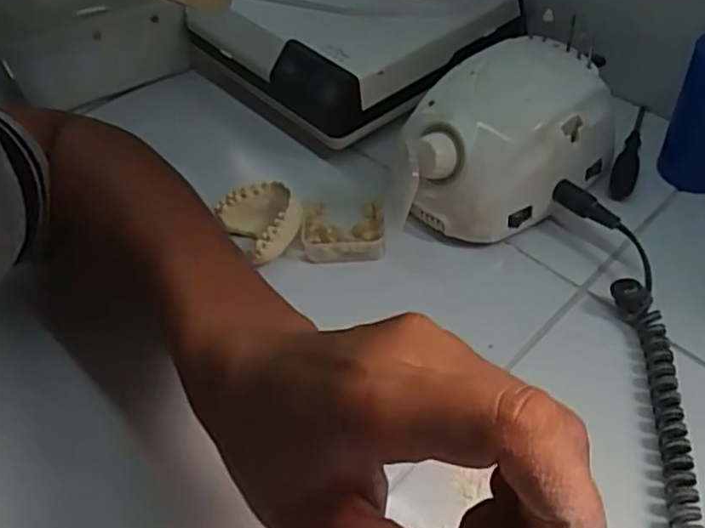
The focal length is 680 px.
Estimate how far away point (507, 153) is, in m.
0.42
